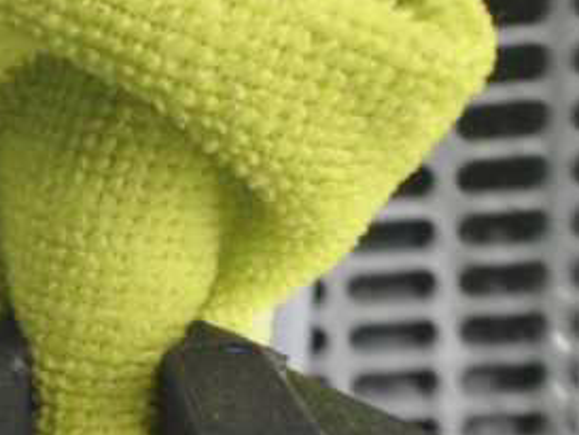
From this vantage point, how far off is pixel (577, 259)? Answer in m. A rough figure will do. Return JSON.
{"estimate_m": 0.33}
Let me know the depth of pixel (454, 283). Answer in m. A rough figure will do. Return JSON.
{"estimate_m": 0.33}
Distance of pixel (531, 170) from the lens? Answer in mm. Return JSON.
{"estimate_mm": 324}
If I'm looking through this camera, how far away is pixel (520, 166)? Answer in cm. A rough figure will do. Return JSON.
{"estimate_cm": 32}
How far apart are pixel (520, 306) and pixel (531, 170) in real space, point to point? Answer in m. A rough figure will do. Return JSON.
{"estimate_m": 0.03}
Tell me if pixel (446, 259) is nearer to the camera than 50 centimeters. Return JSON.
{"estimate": true}
